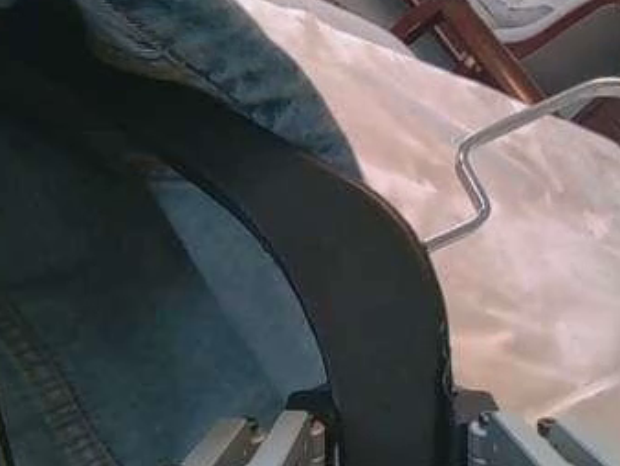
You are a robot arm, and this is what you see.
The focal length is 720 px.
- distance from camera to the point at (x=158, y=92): 22.6 cm
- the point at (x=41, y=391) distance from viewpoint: 26.2 cm
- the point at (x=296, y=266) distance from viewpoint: 20.2 cm
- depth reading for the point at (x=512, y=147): 87.2 cm
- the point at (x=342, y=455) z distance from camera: 17.8 cm
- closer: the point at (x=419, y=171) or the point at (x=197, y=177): the point at (x=197, y=177)
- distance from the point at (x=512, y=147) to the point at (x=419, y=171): 29.0 cm
